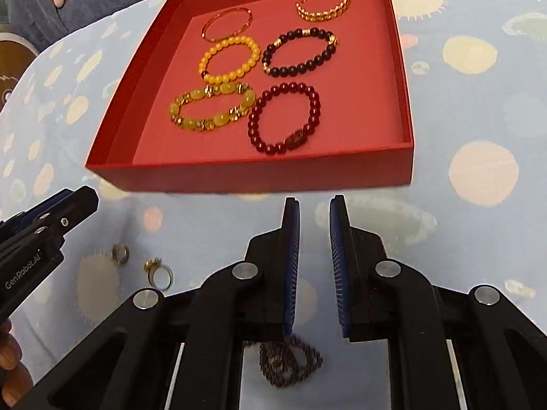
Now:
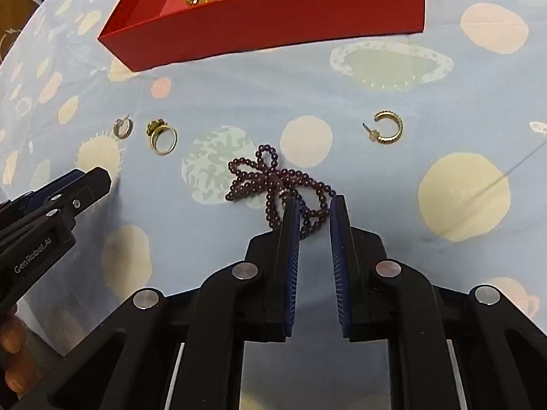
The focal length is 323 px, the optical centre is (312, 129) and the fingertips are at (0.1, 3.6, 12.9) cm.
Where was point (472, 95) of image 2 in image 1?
[452, 258]
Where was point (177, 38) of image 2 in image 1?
[164, 176]
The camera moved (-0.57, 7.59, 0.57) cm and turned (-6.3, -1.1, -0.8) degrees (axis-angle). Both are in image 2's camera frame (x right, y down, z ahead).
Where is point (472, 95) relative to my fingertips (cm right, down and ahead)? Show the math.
In image 1: (452, 258)
Lens distortion: too large to triangulate
Estimated depth ≈ 16.3 cm
Right of the camera ≈ 8.9 cm
Down from the camera ≈ -1.9 cm
Offset = (right, down, depth) - fingertips = (8.9, -1.9, 16.3) - (0.1, 3.6, 12.9) = (8.8, -5.5, 3.4) cm
Is that point where the fingertips would close? no
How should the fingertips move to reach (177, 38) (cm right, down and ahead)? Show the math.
In image 1: (164, 176)
Lens distortion: too large to triangulate
Estimated depth ≈ 21.0 cm
Right of the camera ≈ -9.7 cm
Down from the camera ≈ -6.5 cm
Offset = (right, down, depth) - fingertips = (-9.7, -6.5, 21.0) - (0.1, 3.6, 12.9) = (-9.8, -10.1, 8.1) cm
Is that point where the fingertips would close? no
